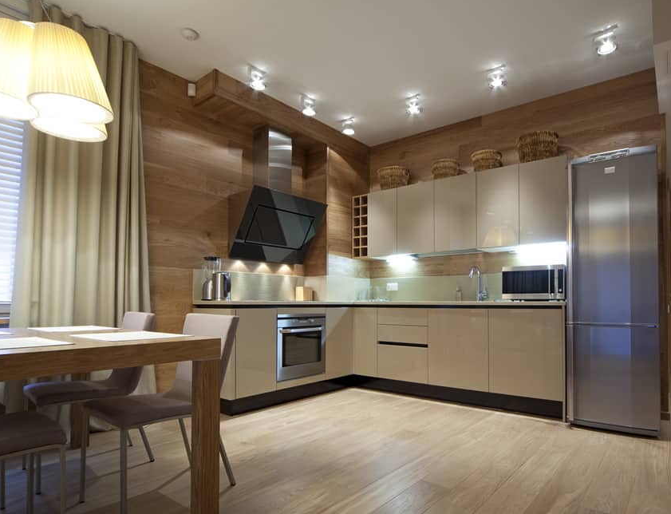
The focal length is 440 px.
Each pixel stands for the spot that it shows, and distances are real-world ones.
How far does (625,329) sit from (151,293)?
3360mm

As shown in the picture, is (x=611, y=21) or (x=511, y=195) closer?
(x=611, y=21)

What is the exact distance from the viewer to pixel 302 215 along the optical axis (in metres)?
4.39

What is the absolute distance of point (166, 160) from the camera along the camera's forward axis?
141 inches

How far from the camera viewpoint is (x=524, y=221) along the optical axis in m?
3.78

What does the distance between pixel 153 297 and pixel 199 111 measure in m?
1.64

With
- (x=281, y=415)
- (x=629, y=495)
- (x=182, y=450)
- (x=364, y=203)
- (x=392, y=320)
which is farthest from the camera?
(x=364, y=203)

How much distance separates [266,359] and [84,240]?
1560 millimetres

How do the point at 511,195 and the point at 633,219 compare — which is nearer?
the point at 633,219

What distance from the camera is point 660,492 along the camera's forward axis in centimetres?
201

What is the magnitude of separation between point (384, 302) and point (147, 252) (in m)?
2.11

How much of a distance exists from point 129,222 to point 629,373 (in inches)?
140

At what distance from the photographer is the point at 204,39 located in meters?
3.17

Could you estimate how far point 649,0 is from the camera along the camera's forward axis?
8.82 feet

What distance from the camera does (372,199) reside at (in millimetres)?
4855

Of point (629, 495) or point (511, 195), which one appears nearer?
point (629, 495)

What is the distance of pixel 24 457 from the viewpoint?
7.45 ft

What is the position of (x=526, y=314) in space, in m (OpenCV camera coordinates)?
(1.44, 0.44, 3.35)

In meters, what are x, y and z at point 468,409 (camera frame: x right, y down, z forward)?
(1.06, 1.21, 3.53)

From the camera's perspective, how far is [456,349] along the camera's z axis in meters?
3.68

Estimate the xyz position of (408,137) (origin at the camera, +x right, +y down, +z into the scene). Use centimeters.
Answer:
(81, -134, 496)

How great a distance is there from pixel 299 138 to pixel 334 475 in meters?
3.30

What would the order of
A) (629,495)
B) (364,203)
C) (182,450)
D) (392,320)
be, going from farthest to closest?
1. (364,203)
2. (392,320)
3. (182,450)
4. (629,495)
